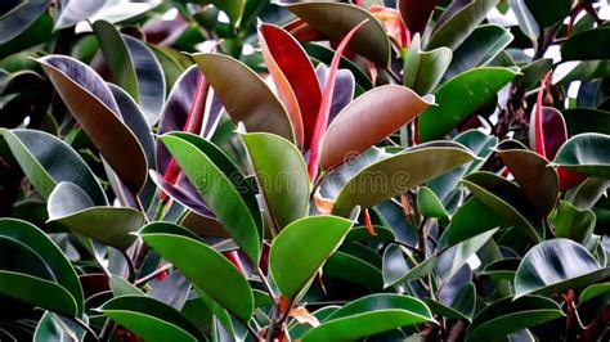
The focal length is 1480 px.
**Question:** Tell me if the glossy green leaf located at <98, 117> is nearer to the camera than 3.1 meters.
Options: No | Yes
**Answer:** Yes

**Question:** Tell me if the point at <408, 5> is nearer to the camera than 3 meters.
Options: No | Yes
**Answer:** Yes

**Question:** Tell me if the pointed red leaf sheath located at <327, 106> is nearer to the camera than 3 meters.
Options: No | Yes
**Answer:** Yes

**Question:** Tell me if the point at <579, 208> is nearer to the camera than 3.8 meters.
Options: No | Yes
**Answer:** Yes

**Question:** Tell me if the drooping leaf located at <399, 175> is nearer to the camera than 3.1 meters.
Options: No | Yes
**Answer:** Yes

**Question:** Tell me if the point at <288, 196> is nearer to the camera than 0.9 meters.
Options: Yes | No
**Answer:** No

